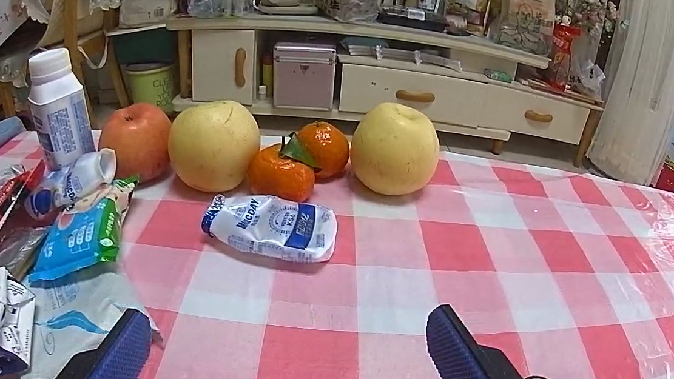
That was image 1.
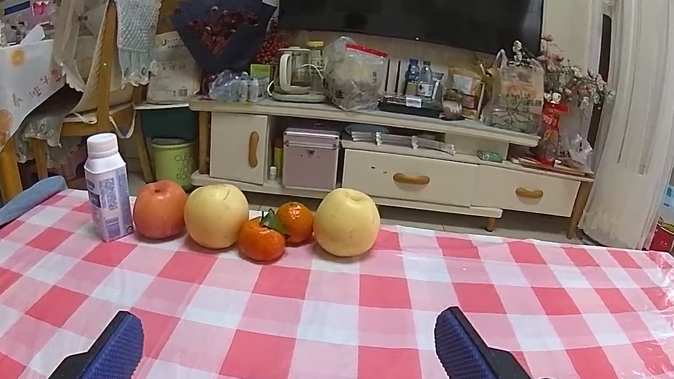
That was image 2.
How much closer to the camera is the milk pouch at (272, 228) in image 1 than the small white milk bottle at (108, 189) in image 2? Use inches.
6.7
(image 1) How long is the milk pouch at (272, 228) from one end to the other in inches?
3.7
